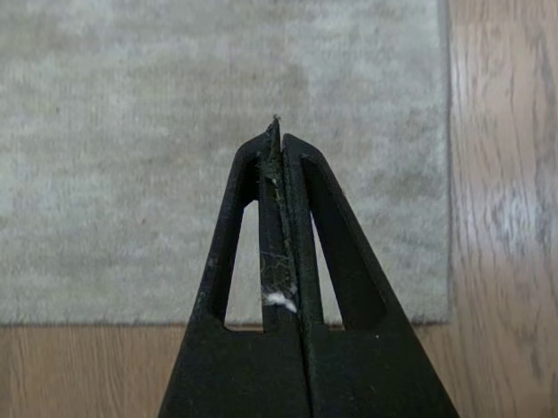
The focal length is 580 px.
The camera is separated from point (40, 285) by 24.5 inches.
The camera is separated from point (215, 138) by 25.3 inches.
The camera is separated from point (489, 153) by 26.0 inches.
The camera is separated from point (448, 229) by 25.4 inches.
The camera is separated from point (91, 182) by 24.9 inches.
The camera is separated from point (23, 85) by 25.1 inches.
